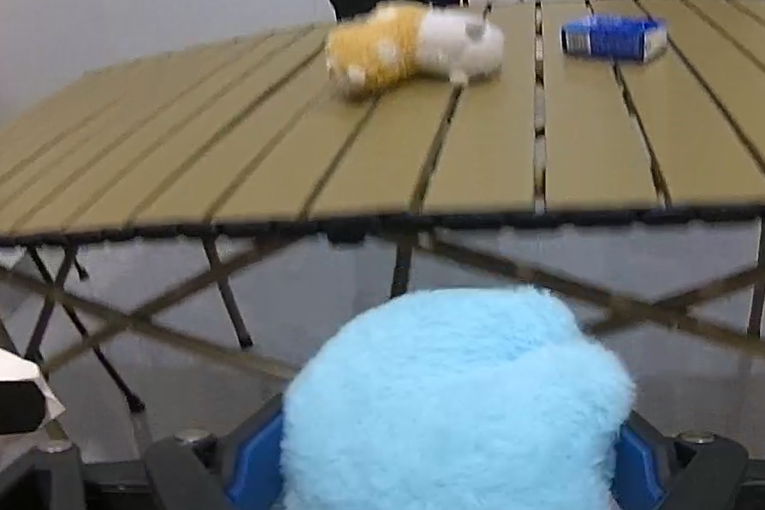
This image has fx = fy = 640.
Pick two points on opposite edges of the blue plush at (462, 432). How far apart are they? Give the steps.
True size: about 6.2 cm
Edges: (283, 424), (617, 439)
Size in the image = sqrt((617 - 283)^2 + (439 - 424)^2) = 334 px
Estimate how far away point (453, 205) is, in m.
0.300
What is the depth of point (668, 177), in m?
0.298
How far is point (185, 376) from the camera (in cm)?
98.1
